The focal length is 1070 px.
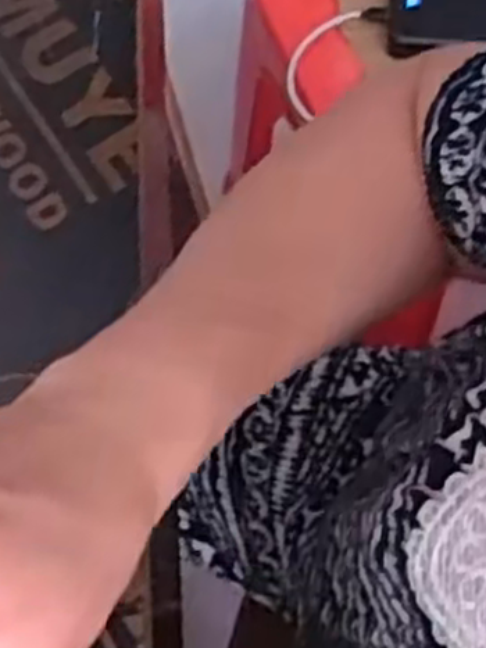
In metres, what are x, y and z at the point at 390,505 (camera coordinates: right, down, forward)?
(0.048, 0.059, 0.346)

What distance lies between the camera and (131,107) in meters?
0.441

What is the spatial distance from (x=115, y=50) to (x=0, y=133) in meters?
0.060

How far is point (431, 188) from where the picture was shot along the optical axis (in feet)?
1.234

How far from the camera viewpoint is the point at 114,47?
1.489 ft

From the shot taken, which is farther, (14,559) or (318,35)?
(318,35)

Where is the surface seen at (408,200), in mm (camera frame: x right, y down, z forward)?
(60, -45, 381)

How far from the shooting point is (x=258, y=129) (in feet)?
3.862

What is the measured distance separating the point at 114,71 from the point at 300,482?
256 mm

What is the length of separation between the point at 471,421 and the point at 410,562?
47mm

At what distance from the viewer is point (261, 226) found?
371 millimetres

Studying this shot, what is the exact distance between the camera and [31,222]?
431mm

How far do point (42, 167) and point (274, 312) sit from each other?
0.140 metres

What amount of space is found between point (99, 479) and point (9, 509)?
3.5 cm

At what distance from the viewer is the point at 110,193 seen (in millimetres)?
433

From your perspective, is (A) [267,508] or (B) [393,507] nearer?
(B) [393,507]

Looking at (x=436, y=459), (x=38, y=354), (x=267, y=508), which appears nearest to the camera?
(x=436, y=459)

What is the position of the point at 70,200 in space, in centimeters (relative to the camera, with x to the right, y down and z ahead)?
(-6.9, -5.0, 43.3)

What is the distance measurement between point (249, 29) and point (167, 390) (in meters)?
0.644

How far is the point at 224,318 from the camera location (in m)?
0.332

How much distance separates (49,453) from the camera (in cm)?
27.3

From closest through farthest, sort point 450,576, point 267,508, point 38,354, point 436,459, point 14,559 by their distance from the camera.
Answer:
point 14,559, point 450,576, point 436,459, point 38,354, point 267,508
